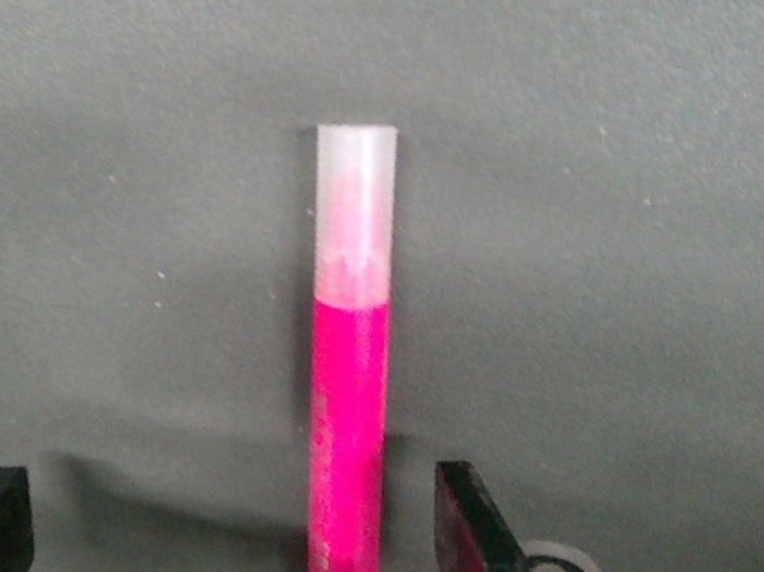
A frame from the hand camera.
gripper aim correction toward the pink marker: 2.5cm right and 3.1cm up.
